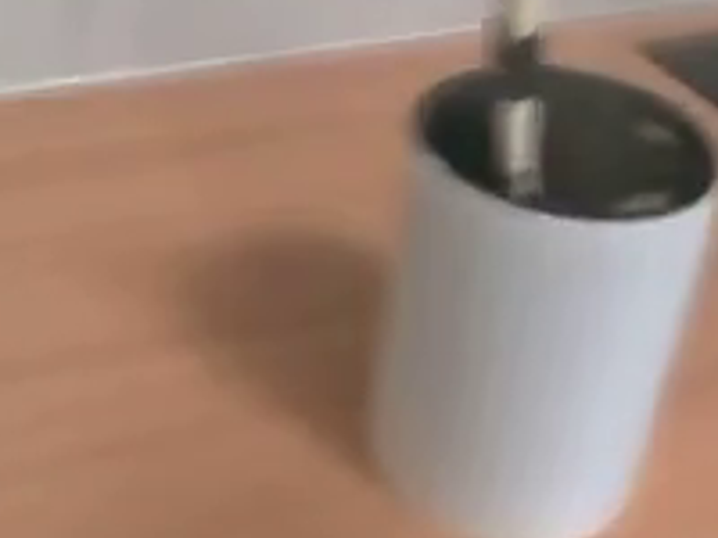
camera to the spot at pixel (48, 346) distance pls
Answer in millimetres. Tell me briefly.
Seen from the camera, the spot at pixel (48, 346) lies at a depth of 683 mm.

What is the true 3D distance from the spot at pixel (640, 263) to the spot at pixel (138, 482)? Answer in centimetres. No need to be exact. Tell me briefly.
Going straight from the spot at pixel (640, 263) to the spot at pixel (138, 482) covers 28 cm.

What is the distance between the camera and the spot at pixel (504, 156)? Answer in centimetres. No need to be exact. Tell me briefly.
The z-distance from the camera to the spot at pixel (504, 156) is 55 cm.

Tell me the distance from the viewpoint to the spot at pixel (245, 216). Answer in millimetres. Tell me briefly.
The spot at pixel (245, 216) has a depth from the camera of 816 mm.

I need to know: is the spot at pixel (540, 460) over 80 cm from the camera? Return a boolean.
false

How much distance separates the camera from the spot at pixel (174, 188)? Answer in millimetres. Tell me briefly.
Seen from the camera, the spot at pixel (174, 188) lies at a depth of 840 mm.

